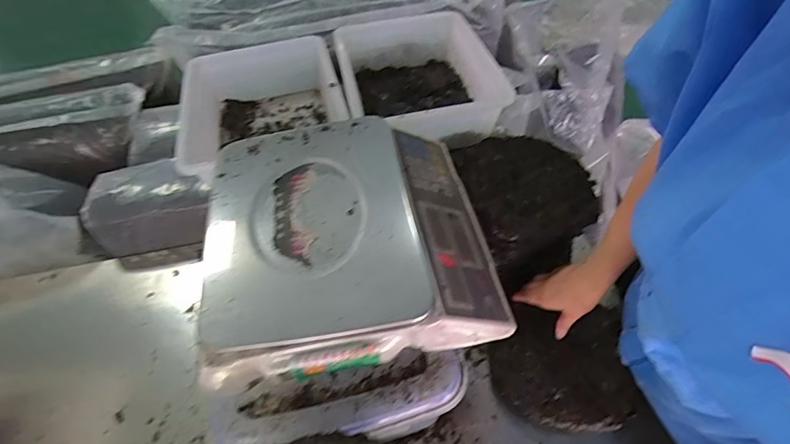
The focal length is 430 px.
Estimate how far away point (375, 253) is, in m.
0.489
